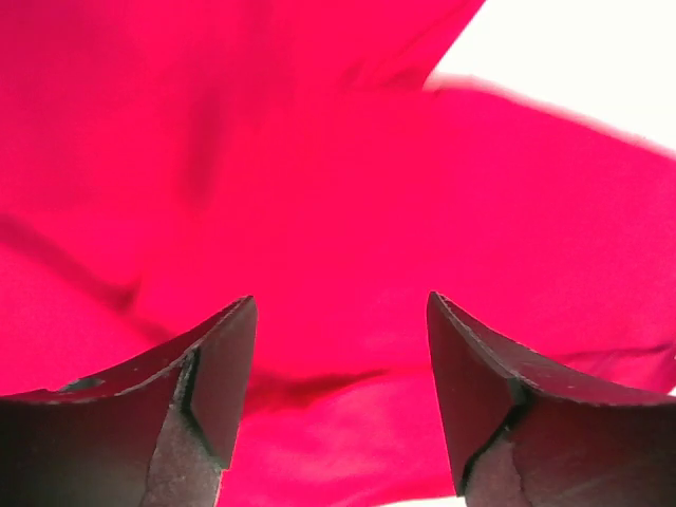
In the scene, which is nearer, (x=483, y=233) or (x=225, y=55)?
(x=225, y=55)

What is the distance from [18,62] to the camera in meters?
0.14

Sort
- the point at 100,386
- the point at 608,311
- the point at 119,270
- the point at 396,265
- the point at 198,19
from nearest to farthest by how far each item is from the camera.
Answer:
the point at 100,386
the point at 198,19
the point at 119,270
the point at 396,265
the point at 608,311

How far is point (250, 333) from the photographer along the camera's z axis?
0.14 m

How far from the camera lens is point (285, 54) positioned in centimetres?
17.3

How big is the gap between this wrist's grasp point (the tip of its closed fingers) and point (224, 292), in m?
0.08

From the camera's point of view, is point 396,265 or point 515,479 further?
point 396,265

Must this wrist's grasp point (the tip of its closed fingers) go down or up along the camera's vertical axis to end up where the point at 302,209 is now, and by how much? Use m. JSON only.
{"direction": "up", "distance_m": 0.041}

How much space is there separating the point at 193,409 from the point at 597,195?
280 millimetres

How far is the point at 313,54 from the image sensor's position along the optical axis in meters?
0.18

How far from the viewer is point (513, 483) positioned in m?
0.07

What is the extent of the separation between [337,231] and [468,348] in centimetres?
12.3

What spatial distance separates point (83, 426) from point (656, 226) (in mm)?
372

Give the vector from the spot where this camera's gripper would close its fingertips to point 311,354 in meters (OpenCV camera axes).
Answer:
(-0.017, 0.038, 0.086)

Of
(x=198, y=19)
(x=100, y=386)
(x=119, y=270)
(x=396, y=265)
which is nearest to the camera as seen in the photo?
(x=100, y=386)

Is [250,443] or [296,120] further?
[250,443]

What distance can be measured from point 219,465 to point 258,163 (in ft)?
0.41

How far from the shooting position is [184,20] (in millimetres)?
157

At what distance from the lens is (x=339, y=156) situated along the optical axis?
0.20 m

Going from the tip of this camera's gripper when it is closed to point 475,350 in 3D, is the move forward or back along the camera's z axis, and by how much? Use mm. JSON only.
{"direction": "back", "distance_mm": 54}

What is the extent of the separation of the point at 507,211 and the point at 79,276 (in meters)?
0.23

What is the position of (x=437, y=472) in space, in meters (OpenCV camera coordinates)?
(0.076, 0.175, 0.332)

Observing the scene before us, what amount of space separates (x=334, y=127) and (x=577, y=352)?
275mm

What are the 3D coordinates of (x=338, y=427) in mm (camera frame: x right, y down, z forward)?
(-4, 113, 270)

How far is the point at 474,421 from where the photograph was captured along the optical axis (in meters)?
0.10

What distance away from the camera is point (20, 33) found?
141mm

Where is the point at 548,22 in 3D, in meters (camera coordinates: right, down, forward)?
(0.108, -0.122, 0.215)
